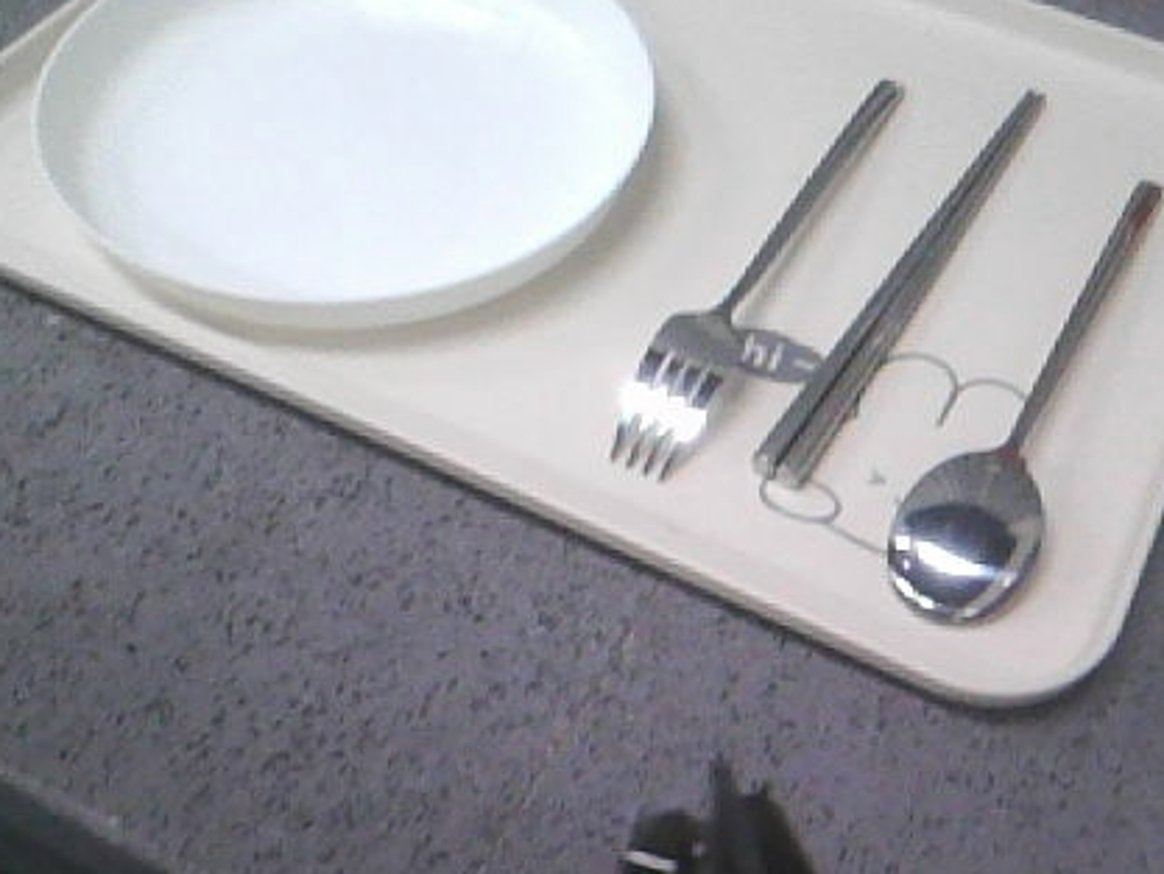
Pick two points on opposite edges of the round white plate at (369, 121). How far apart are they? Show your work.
Physical span ≈ 18.1 cm
Edge pixels: (37, 122), (648, 122)
Span in the image = 648 - 37 = 611 px
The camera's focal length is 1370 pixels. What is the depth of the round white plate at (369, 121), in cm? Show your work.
Depth = focal length · physical span / span in the image = 1370 · 18.1 / 611 = 40.6 cm
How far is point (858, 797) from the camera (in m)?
0.312
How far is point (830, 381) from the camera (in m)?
0.379
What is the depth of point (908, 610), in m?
0.340
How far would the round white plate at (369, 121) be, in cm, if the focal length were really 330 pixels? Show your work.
Depth = focal length · physical span / span in the image = 330 · 18.1 / 611 = 9.8 cm
